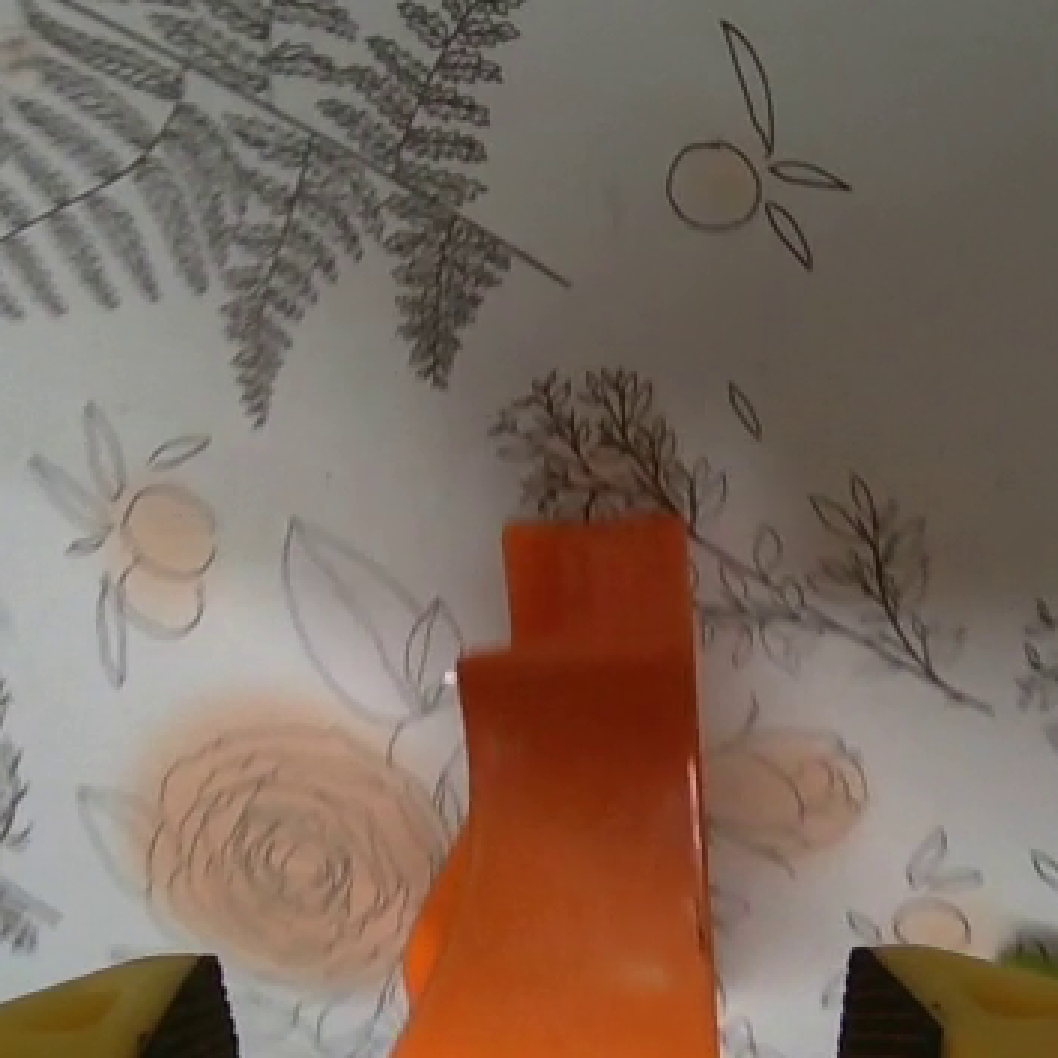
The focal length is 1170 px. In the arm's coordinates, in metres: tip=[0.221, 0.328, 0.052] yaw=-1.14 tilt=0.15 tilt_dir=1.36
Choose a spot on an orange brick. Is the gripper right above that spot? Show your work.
Orange brick: at (578, 862)
Where the gripper would land: (551, 935)
Error right in the picture ≈ 0.002 m
Error up in the picture ≈ 0.008 m
Picture right, in the arm's axes = (cos(yaw), sin(yaw)) = (cos(-1.14), sin(-1.14)) = (0.418, -0.909)
Picture up, in the arm's axes = (-sin(yaw), cos(yaw)) = (0.909, 0.418)
Move = error right × picture right + error up × picture up = 0.002 × (0.418, -0.909) + 0.008 × (0.909, 0.418) = (0.008, 0.002) m
New position = tip + move = (0.221, 0.328) + (0.008, 0.002) = (0.229, 0.330) m
Distance to move = √(0.008² + 0.002²) = 0.008 m
Lined up (within 0.02 m)? 0.008 < 0.02, so yes
